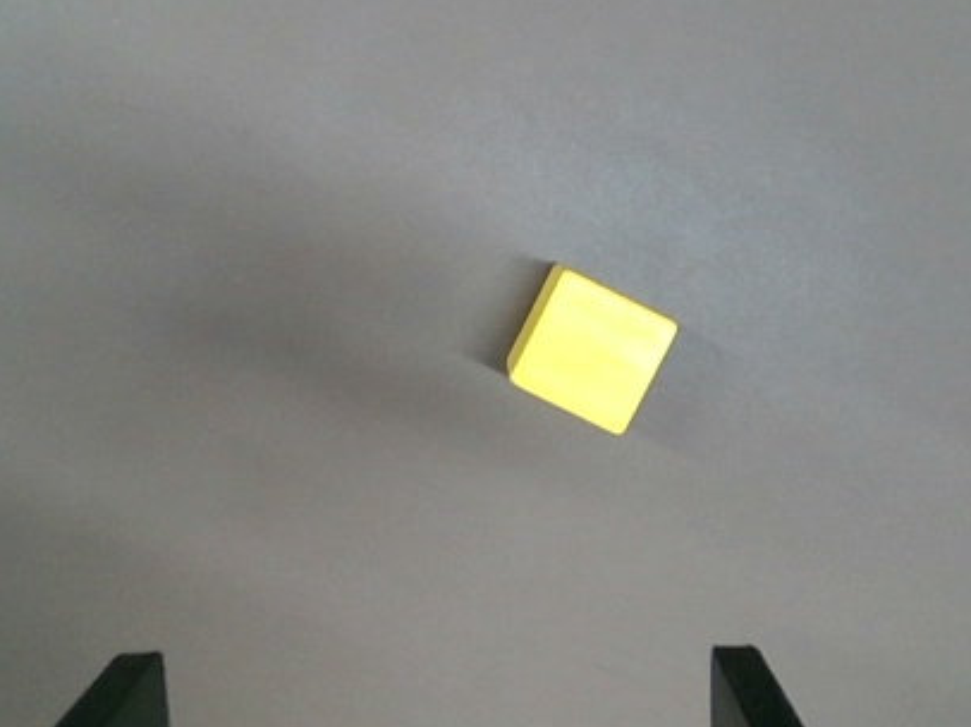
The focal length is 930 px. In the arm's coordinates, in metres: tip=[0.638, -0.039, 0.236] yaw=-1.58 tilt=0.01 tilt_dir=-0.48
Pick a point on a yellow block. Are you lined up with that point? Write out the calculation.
Yellow block: at (594, 352)
Spot straight below the gripper: (467, 411)
Gap right in the picture ≈ 0.050 m
Gap up in the picture ≈ 0.031 m
Picture right, in the arm's axes = (cos(yaw), sin(yaw)) = (cos(-1.58), sin(-1.58)) = (-0.009, -1.000)
Picture up, in the arm's axes = (-sin(yaw), cos(yaw)) = (1.000, -0.009)
Move = gap right × picture right + gap up × picture up = 0.050 × (-0.009, -1.000) + 0.031 × (1.000, -0.009) = (0.031, -0.050) m
Target = tip + move = (0.638, -0.039) + (0.031, -0.050) = (0.669, -0.089) m
Length of the move = √(0.031² + (-0.050)²) = 0.059 m
Lined up (within 0.02 m)? 0.059 ≥ 0.02, so no
